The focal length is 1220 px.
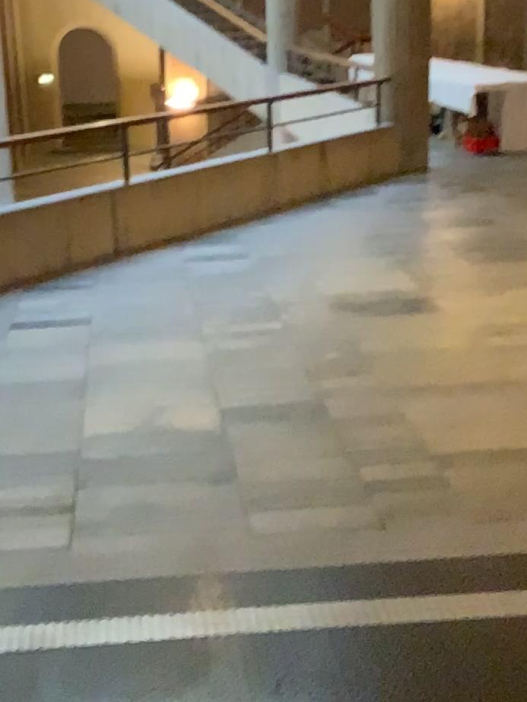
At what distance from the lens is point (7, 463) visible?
4.65m

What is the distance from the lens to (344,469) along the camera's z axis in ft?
14.9

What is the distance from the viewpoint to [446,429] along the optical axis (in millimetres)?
4881

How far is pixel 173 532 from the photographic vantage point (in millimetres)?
4067

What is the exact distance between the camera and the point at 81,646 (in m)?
3.27

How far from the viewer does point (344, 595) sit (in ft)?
11.7

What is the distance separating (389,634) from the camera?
3.31 m
